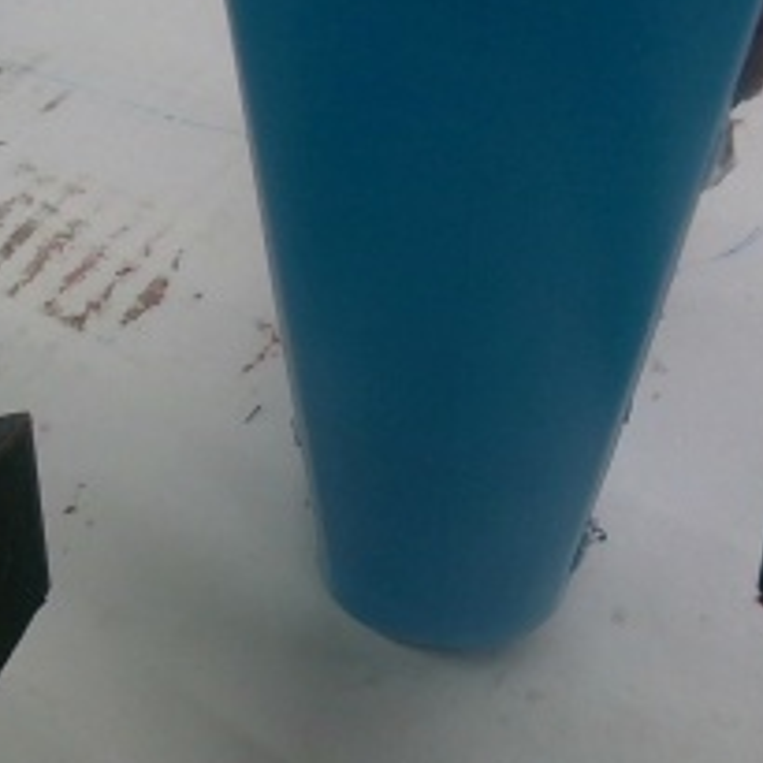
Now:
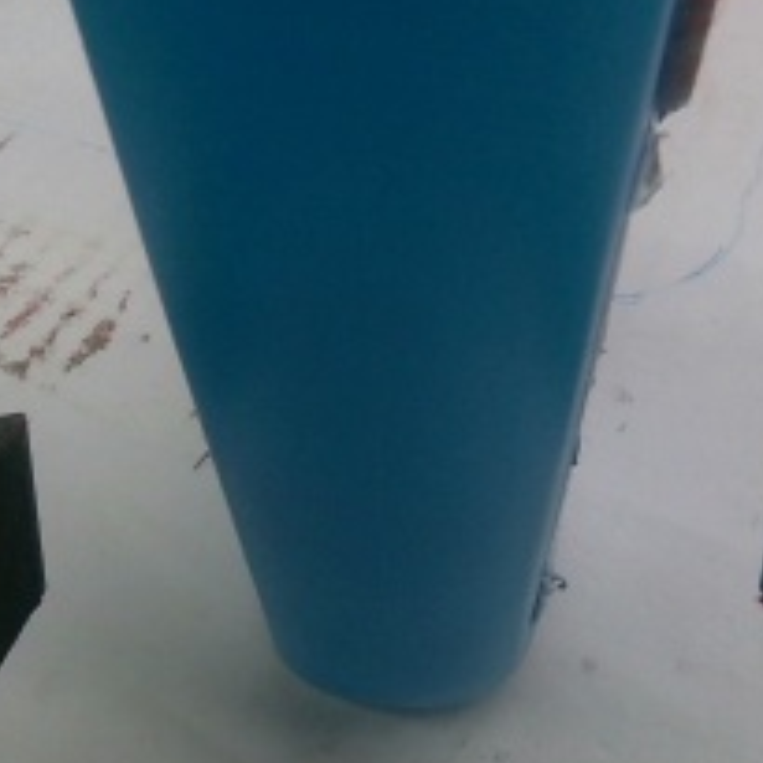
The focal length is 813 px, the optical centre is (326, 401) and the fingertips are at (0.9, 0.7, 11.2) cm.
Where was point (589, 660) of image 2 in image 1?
[620, 611]
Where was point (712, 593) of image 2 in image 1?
[736, 554]
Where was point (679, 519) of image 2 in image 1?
[708, 484]
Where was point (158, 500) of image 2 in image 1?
[211, 450]
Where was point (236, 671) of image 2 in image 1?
[282, 611]
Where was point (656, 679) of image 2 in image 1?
[682, 630]
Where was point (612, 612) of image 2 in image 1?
[644, 567]
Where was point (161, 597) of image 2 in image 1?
[213, 541]
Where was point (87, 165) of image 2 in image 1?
[140, 127]
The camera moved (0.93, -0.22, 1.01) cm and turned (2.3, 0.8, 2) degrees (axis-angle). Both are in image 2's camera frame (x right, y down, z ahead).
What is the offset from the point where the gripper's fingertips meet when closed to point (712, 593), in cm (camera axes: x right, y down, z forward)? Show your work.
Same point in image 1: (736, 554)
Lens distortion: small
Corrected for the turn = (736, 554) rotated by (-2.3, -0.8, -2) degrees = (731, 573)
Shift in y = 573 − 593 = -20 px
Pixels from centre = 573 − 401 = 172 px
Depth = (focal length × move down − pixels from centre × move ahead) ÷ shift = (813 × (-0.22) − 172 × 1.01) ÷ (-20) = (-178.86 − 173.72) ÷ (-20) = -352.58 ÷ (-20) = 17.6 cm
Right of the camera = (x − centre x) × depth ÷ focal length = (712 − 326) × 17.6 ÷ 813 = 8.4 cm
Down from the camera = (y − centre y) × depth ÷ focal length = (593 − 401) × 17.6 ÷ 813 = 4.2 cm
Offset = (right, down, depth) − fingertips = (8.4, 4.2, 17.6) − (0.9, 0.7, 11.2) = (7.5, 3.5, 6.4) cm
Is that point where the fingertips would close? no
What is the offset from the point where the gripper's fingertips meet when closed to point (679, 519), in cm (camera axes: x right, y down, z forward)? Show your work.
Same point in image 1: (708, 484)
Lens distortion: small
Corrected for the turn = (708, 484) rotated by (-2.3, -0.8, -2) degrees = (699, 503)
Shift in x = 699 − 679 = 20 px
Pixels from centre = 699 − 326 = 373 px
Depth = (focal length × move right − pixels from centre × move ahead) ÷ shift = (813 × 0.93 − 373 × 1.01) ÷ 20 = (756.09 − 376.73) ÷ 20 = 379.36 ÷ 20 = 19.0 cm
Right of the camera = (x − centre x) × depth ÷ focal length = (679 − 326) × 19.0 ÷ 813 = 8.2 cm
Down from the camera = (y − centre y) × depth ÷ focal length = (519 − 401) × 19.0 ÷ 813 = 2.8 cm
Offset = (right, down, depth) − fingertips = (8.2, 2.8, 19.0) − (0.9, 0.7, 11.2) = (7.3, 2.1, 7.8) cm
Is that point where the fingertips would close? no
